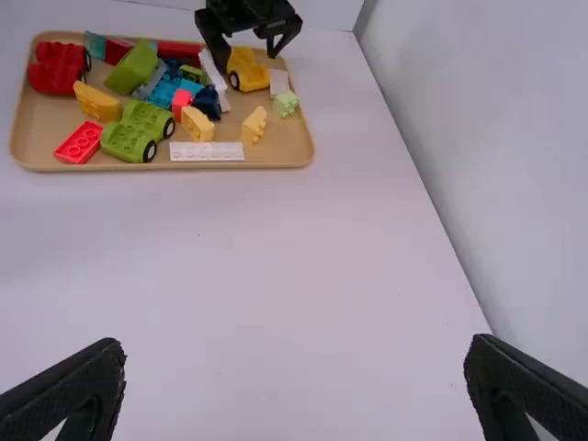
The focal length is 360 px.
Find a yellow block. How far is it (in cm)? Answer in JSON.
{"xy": [98, 105], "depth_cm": 44.8}
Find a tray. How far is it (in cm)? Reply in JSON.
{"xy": [46, 119], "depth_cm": 45.1}
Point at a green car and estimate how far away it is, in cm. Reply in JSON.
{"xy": [131, 138], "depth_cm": 43.7}
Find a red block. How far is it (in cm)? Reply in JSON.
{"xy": [83, 142], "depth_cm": 43.2}
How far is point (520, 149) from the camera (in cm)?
43.9
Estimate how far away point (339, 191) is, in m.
0.51
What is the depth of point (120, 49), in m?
0.52
